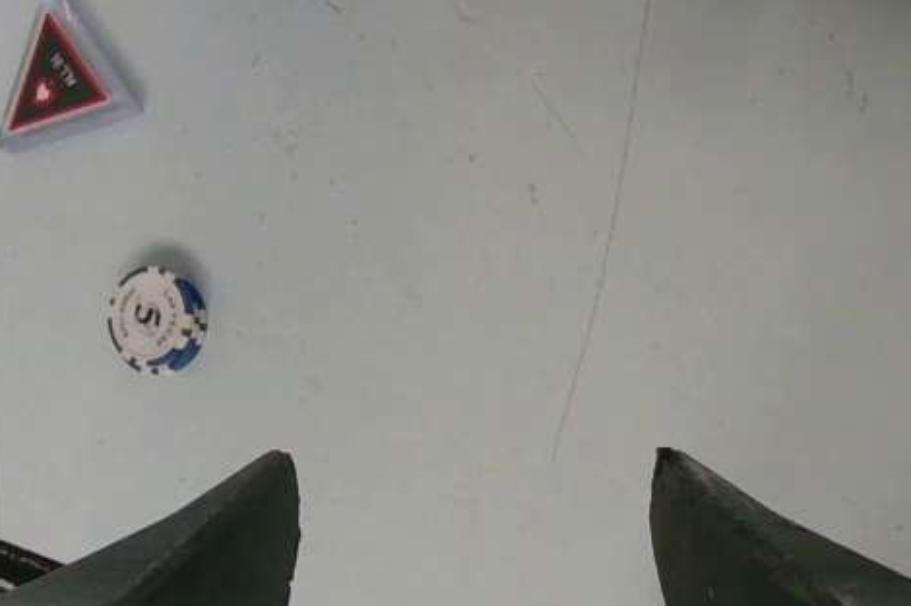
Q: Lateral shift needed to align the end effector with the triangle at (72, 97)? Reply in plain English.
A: It's 16.9 cm to the left.
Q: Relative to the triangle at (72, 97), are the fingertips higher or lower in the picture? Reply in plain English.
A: In the picture, the fingertips appear lower than the triangle at (72, 97).
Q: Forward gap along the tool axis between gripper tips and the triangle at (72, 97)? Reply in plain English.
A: Close to 22.7 cm.
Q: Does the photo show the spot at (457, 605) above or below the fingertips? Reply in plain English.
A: The spot at (457, 605) appears below the fingertips in the photo.
